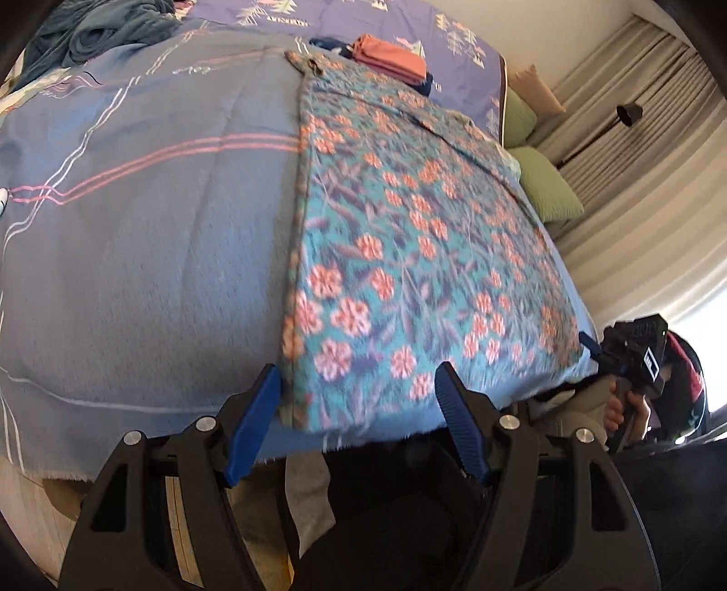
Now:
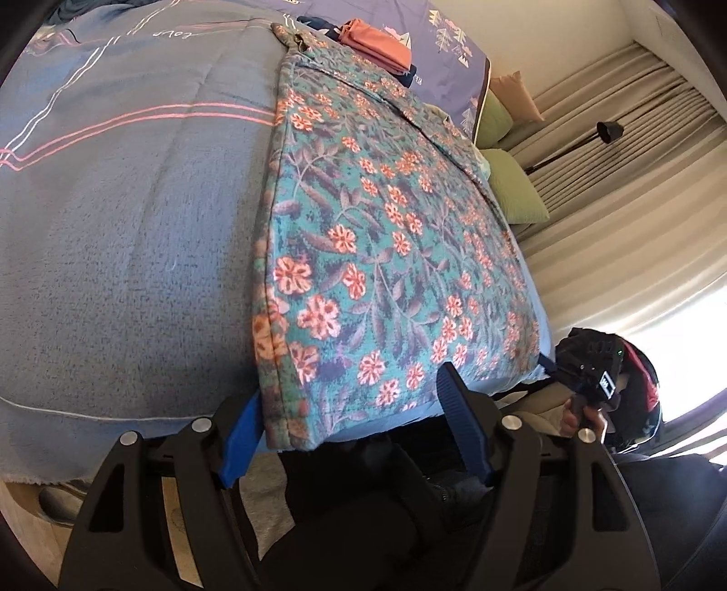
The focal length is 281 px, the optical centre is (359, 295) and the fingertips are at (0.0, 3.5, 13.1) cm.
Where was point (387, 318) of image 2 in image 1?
[416, 316]
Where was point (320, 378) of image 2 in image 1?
[354, 372]
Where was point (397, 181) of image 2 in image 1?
[421, 190]
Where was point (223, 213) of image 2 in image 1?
[261, 233]
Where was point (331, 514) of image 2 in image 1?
[370, 511]
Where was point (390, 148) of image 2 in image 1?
[413, 160]
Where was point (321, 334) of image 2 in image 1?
[353, 332]
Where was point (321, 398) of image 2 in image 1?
[355, 391]
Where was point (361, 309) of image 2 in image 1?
[390, 308]
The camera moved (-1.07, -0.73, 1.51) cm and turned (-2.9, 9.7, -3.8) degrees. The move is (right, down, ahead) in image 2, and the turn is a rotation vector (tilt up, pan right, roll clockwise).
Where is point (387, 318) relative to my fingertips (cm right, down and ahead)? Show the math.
Same point in image 1: (416, 316)
Lens distortion: small
With the camera's turn undone = (416, 316) rotated by (2.9, -9.7, 3.8) degrees = (367, 304)
Shift in x = 367 - 387 = -20 px
Pixels from centre = 367 - 359 = 8 px
Depth = (focal length * move right - pixels from centre * move ahead) / shift = (281 * (-1.07) - 8 * 1.51) / (-20) = (-300.67 - 12.08) / (-20) = -312.75 / (-20) = 15.6 cm
Right of the camera = (x - centre x) * depth / focal length = (387 - 359) * 15.6 / 281 = 1.6 cm
Down from the camera = (y - centre y) * depth / focal length = (318 - 295) * 15.6 / 281 = 1.3 cm
From the fingertips = (right, down, depth) - fingertips = (1.6, 1.3, 15.6) - (0.0, 3.5, 13.1) = (1.6, -2.2, 2.5) cm
Would the fingertips close on that exact spot? no
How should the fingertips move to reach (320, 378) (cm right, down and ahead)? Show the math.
Same point in image 1: (354, 372)
Lens distortion: small
With the camera's turn undone = (354, 372) rotated by (2.9, -9.7, 3.8) degrees = (301, 356)
Shift in y = 356 - 378 = -22 px
Pixels from centre = 356 - 295 = 61 px
Depth = (focal length * move down - pixels from centre * move ahead) / shift = (281 * (-0.73) - 61 * 1.51) / (-22) = (-205.13 - 92.11) / (-22) = -297.24 / (-22) = 13.5 cm
Right of the camera: about -2.0 cm
Down from the camera: about 4.1 cm
From the fingertips = (right, down, depth) - fingertips = (-2.0, 4.1, 13.5) - (0.0, 3.5, 13.1) = (-2.0, 0.6, 0.4) cm
Would the fingertips close on that exact spot? yes
